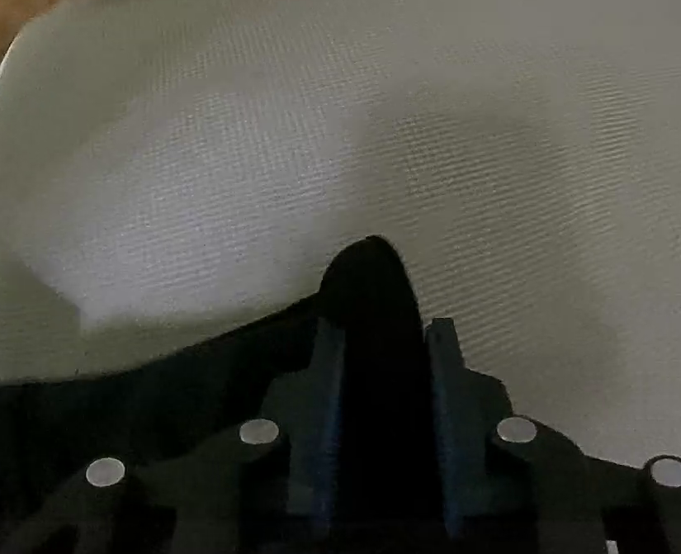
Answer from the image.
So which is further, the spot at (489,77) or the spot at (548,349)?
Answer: The spot at (489,77) is further.
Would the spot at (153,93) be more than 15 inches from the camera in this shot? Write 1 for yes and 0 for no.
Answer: 0
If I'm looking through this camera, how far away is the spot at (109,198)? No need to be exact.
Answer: 9 inches from the camera.
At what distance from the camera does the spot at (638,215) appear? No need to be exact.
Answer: I'd estimate 8 inches.
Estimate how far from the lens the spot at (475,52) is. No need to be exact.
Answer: Estimated at 10 inches.
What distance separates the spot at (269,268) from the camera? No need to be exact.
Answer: I'd say 8 inches.
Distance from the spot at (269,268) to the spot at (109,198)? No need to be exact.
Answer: Around 3 inches.
